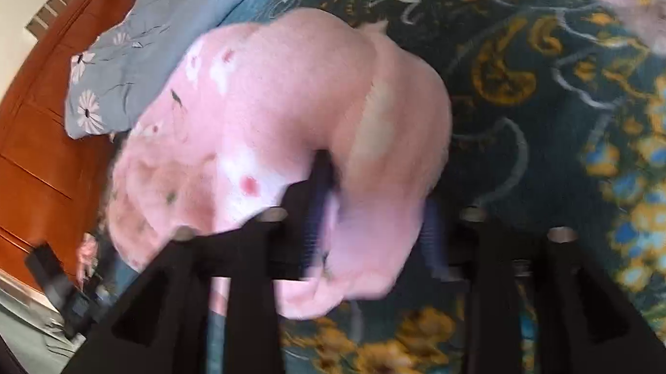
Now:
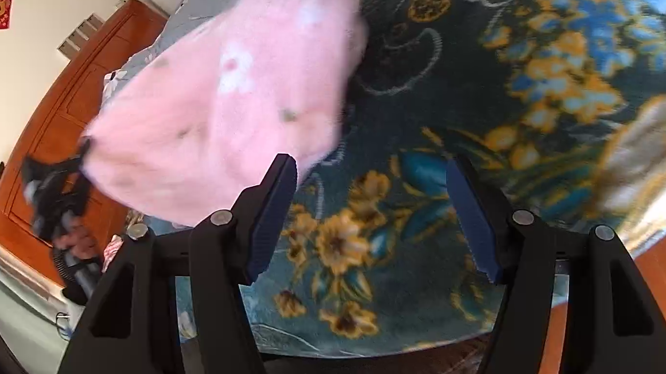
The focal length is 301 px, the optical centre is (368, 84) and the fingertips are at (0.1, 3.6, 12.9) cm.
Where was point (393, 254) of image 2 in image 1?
out of view
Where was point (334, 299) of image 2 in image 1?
out of view
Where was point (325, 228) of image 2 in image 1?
[367, 353]
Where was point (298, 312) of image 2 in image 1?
out of view
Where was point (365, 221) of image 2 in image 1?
[420, 356]
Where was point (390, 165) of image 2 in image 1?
[455, 306]
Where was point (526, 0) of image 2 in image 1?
[637, 110]
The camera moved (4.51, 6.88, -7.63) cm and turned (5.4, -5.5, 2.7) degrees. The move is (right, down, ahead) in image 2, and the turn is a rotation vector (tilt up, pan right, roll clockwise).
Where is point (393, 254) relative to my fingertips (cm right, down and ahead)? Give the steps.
Match in image 1: out of view, so can't triangulate
Depth by eye ≈ 14.1 cm
Right of the camera ≈ 1.3 cm
Down from the camera ≈ 9.0 cm
From the fingertips = (right, down, depth) - fingertips = (1.3, 9.0, 14.1) - (0.1, 3.6, 12.9) = (1.2, 5.4, 1.2) cm
If I closed now, would that point be between the fingertips? no
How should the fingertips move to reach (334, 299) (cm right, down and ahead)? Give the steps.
Match in image 1: out of view, so can't triangulate
Depth by eye ≈ 14.6 cm
Right of the camera ≈ -2.1 cm
Down from the camera ≈ 12.9 cm
From the fingertips = (right, down, depth) - fingertips = (-2.1, 12.9, 14.6) - (0.1, 3.6, 12.9) = (-2.2, 9.3, 1.7) cm
If I closed now, would that point be between the fingertips? no
